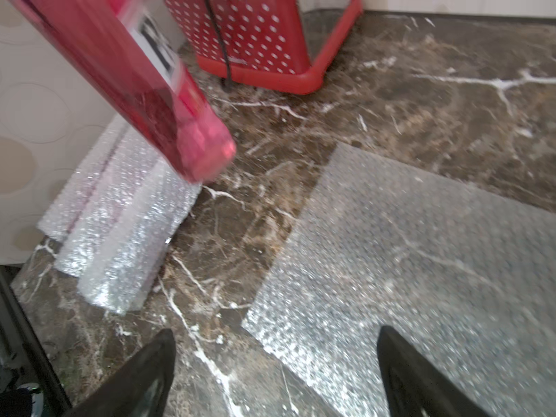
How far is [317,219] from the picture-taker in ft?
0.98

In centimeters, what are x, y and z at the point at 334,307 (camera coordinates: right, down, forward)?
(6.3, 10.1, 25.9)

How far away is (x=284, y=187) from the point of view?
33.0 cm

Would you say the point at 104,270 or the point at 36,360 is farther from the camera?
the point at 36,360

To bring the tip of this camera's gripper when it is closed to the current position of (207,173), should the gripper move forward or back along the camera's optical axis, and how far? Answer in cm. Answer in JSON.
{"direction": "forward", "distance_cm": 9.6}

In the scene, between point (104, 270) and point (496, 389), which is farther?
point (104, 270)

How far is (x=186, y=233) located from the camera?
356mm

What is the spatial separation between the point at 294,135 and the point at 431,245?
0.22 metres

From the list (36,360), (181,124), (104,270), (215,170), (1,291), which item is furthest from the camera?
(1,291)

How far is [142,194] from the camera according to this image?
330mm

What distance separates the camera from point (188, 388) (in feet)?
0.91

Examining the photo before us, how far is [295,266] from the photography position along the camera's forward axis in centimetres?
28.8

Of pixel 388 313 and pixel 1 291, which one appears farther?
pixel 1 291

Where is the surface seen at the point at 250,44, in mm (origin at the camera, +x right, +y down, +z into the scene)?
(-40, -217, 330)

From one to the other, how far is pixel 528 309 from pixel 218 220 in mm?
345

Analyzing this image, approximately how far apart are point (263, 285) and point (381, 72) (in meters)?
0.33

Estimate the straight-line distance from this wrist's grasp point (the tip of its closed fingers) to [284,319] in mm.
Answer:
188

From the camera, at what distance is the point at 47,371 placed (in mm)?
348

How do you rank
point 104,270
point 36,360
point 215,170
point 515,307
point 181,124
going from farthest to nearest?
point 36,360 → point 104,270 → point 515,307 → point 215,170 → point 181,124

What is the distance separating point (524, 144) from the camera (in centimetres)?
25.6

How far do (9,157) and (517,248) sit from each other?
2.561ft

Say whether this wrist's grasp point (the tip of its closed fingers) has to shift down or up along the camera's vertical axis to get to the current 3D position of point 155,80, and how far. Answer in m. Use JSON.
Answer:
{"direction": "up", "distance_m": 0.122}

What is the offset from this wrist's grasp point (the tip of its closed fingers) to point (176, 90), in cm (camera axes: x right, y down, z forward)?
(-6.4, -12.0, 5.2)

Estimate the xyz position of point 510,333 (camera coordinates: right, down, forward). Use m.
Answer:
(0.205, 0.103, 0.209)

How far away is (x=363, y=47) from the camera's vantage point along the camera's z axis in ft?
1.22

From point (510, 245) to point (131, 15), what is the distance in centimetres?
34.7

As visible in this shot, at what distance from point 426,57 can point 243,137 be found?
0.29 metres
